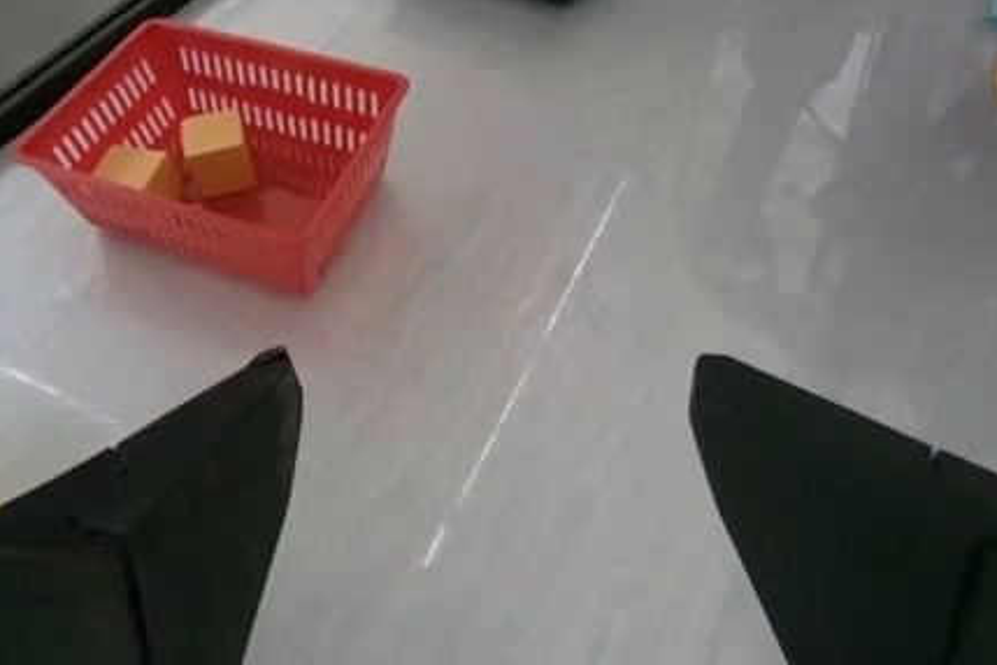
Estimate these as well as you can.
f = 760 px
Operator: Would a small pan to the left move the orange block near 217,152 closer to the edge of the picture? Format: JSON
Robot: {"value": "no"}
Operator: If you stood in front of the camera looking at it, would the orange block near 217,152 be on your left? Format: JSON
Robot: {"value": "no"}
